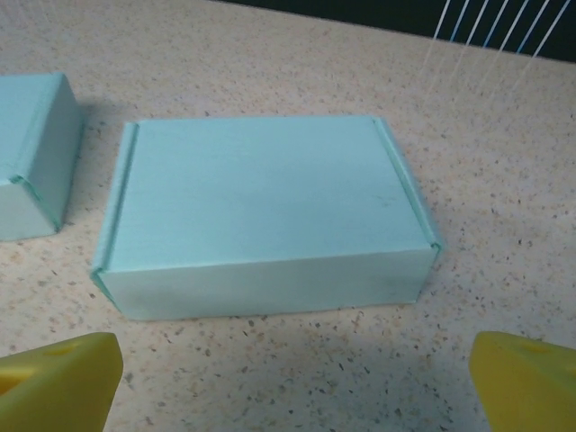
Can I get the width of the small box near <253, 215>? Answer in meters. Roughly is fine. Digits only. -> 0.15
